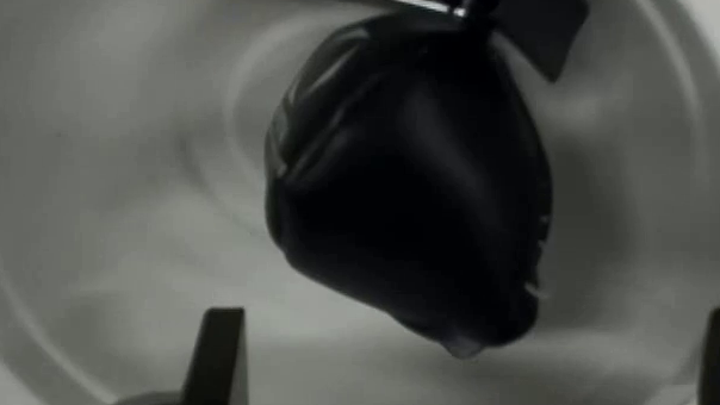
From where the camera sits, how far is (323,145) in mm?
153

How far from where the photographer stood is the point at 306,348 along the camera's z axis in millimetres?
215

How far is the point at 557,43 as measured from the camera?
15.9 centimetres

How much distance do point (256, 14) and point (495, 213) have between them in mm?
65

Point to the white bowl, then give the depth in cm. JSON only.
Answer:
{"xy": [82, 187], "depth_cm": 19.0}

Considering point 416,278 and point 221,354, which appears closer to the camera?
point 221,354

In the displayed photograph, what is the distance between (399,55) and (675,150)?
0.185 ft

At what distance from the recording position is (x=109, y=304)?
0.199m

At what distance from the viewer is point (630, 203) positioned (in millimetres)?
179

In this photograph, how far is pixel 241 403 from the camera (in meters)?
0.139

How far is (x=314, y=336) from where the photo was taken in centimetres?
21.6

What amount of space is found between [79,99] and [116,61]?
0.011 m

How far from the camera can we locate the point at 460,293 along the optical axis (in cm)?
16.1

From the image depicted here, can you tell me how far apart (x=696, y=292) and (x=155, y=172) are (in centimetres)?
11.7

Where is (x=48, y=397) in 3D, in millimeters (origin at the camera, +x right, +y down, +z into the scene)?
(-68, 43, 187)

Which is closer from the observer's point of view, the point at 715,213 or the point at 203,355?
the point at 203,355

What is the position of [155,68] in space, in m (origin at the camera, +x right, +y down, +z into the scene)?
(-0.043, -0.028, 0.184)

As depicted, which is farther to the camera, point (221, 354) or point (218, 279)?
point (218, 279)
